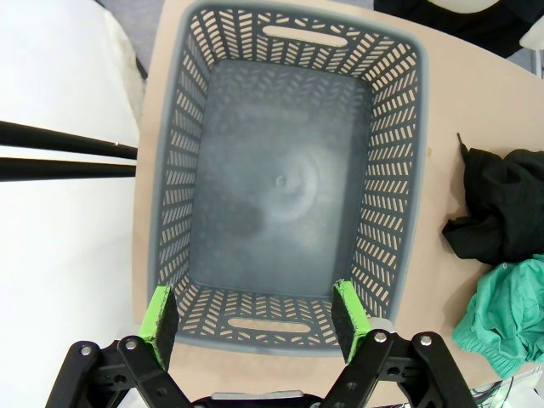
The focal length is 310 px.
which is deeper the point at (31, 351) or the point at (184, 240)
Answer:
the point at (31, 351)
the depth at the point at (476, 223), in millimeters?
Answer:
342 mm
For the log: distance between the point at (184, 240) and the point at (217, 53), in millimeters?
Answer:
217 mm
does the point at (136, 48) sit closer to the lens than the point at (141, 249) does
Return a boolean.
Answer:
false
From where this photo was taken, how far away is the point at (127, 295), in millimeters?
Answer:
798 mm
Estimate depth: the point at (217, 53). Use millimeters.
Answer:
322 mm
